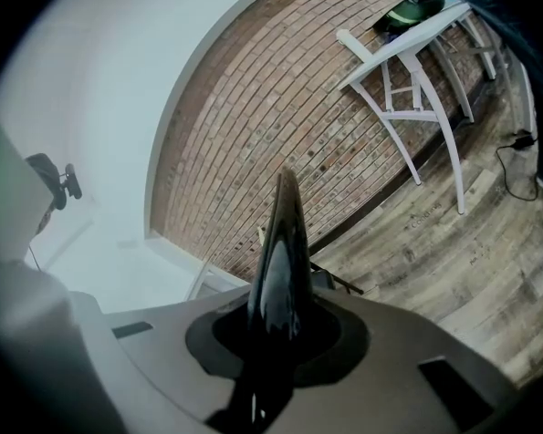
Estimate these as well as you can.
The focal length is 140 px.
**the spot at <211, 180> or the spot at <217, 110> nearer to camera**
The spot at <217, 110>

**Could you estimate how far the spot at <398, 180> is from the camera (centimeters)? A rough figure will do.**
67 cm

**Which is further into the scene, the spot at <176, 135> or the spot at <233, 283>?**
The spot at <233, 283>

